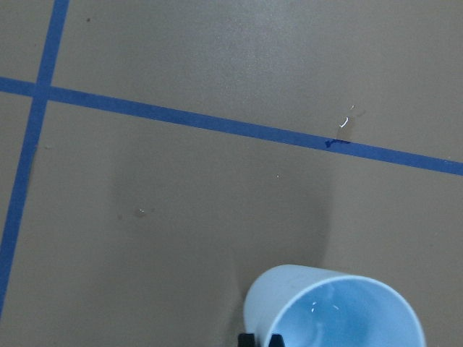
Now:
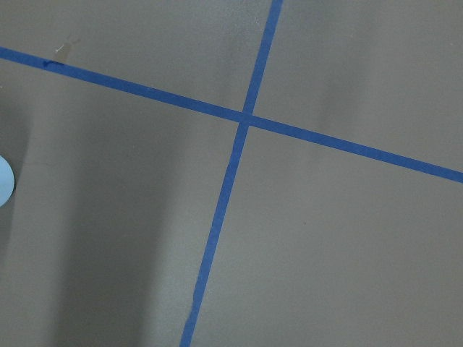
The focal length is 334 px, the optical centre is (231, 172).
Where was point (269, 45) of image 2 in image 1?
out of view
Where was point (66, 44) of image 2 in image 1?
[349, 118]
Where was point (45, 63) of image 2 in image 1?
[328, 143]
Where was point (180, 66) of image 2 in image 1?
out of view
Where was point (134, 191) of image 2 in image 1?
[443, 289]
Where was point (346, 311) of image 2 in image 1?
out of view
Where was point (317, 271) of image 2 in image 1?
out of view
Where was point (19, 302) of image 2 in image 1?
out of view
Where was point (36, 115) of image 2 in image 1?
[322, 207]
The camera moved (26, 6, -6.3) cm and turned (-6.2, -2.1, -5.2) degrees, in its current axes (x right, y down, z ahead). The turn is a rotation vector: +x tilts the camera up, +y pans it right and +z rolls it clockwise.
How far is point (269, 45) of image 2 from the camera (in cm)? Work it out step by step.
Same point in image 1: out of view, so can't triangulate
Estimated depth ≈ 32.5 cm
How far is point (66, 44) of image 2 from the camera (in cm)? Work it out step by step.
Same point in image 1: (349, 118)
Lens distortion: small
Without the rotation = (349, 118) rotated by (6.2, 2.1, 5.2) degrees = (372, 91)
Parallax in x = 372 - 66 = 306 px
Pixels from centre = 372 - 231 = 141 px
Depth = (focal length · move right - pixels from centre · move ahead) / parallax = (334 · 26 - 141 · (-6.3)) / 306 = (8684 - (-888.3)) / 306 = 9572.3 / 306 = 31.3 cm
